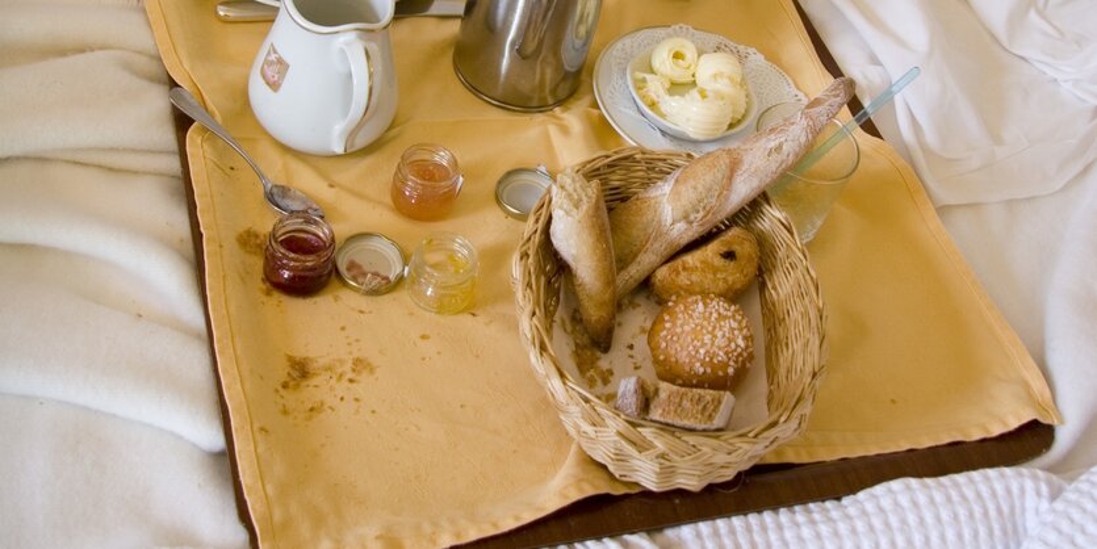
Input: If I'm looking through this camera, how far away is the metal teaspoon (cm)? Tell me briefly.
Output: Its depth is about 83.7 centimetres.
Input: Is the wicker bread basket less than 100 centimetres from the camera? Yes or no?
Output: yes
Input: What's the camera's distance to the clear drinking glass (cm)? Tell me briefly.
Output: The camera is 86.4 centimetres from the clear drinking glass.
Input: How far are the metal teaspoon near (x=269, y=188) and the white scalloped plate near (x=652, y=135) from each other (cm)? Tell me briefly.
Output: 26.8 centimetres
